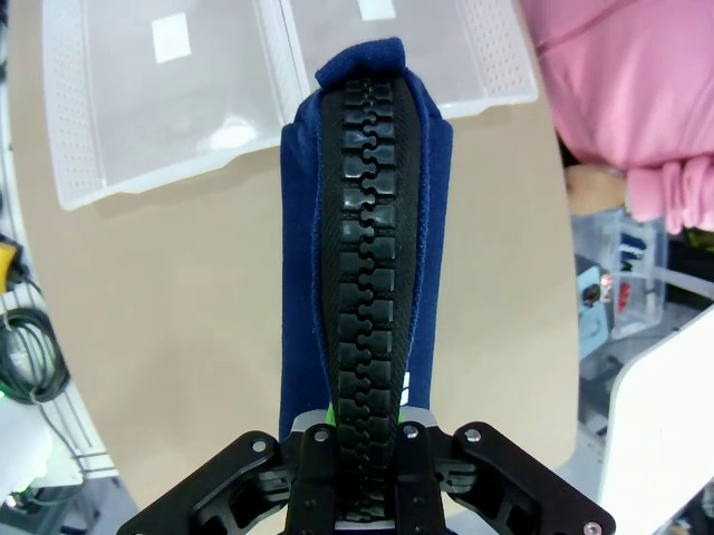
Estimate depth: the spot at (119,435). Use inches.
Around 14.9 inches.
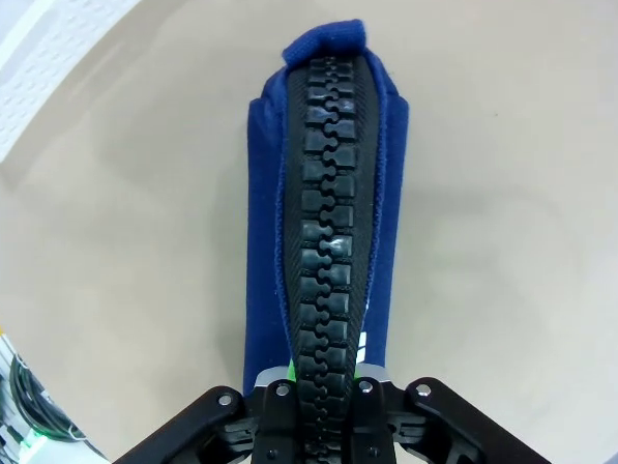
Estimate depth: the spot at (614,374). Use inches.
Around 7.9 inches.
